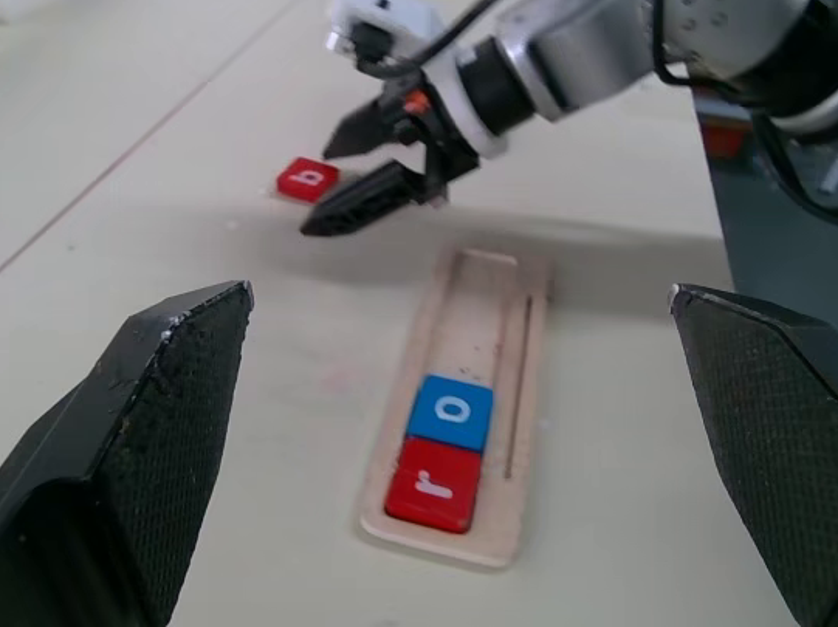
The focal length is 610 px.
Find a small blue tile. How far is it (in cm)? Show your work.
Location: (453, 411)
Edges: (413, 403), (490, 421)
Span in pixels = sqrt((490 - 413)**2 + (421 - 403)**2) = 79 px
Real span ~ 3.2 cm
Depth = focal length * real span / span in pixels = 610 * 3.2 / 79 = 24.7 cm
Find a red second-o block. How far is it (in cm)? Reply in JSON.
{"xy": [307, 178], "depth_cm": 36.7}
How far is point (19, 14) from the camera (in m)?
0.52
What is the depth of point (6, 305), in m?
0.28
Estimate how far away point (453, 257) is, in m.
0.32
